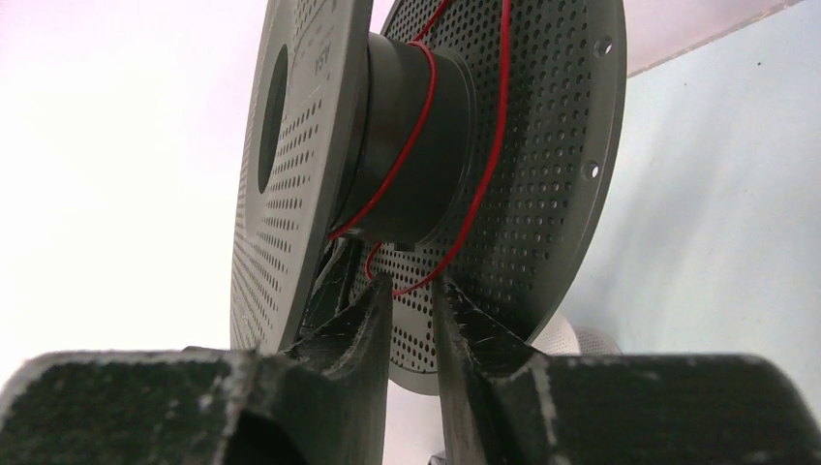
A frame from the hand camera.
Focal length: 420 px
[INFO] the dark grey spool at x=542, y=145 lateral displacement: Right by 40 mm
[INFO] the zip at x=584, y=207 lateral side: Can't see any zip
